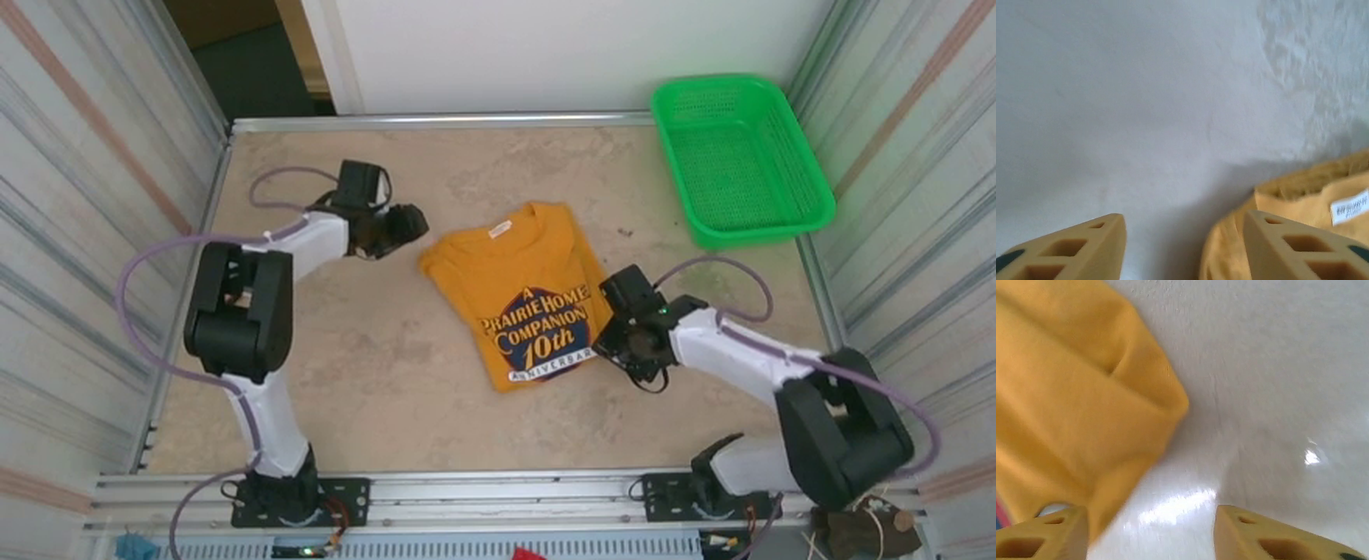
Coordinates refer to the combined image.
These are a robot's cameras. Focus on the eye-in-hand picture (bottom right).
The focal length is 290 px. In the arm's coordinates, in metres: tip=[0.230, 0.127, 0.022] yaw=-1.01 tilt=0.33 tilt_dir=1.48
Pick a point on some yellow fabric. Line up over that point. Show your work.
Yellow fabric: at (1049, 388)
Going straight down, the gripper lands at: (1163, 495)
Offset right in the picture ~ -0.040 m
Offset up in the picture ~ 0.040 m
Picture right, in the arm's axes = (cos(yaw), sin(yaw)) = (cos(-1.01), sin(-1.01)) = (0.532, -0.847)
Picture up, in the arm's axes = (-sin(yaw), cos(yaw)) = (0.847, 0.532)
Move = offset right * picture right + offset up * picture up = -0.040 * (0.532, -0.847) + 0.040 * (0.847, 0.532) = (0.013, 0.055) m
Target = tip + move = (0.230, 0.127) + (0.013, 0.055) = (0.243, 0.182) m
Distance to move = sqrt(0.013**2 + 0.055**2) = 0.057 m
Lined up before the move (within 0.02 m)? 0.057 >= 0.02, so no
